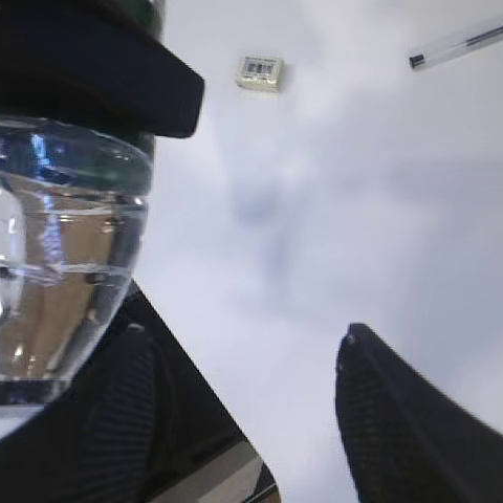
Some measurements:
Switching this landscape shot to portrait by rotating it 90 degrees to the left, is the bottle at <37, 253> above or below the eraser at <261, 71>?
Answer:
below
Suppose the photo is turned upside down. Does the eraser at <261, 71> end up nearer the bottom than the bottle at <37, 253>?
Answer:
yes
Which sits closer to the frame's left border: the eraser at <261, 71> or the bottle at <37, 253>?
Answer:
the bottle
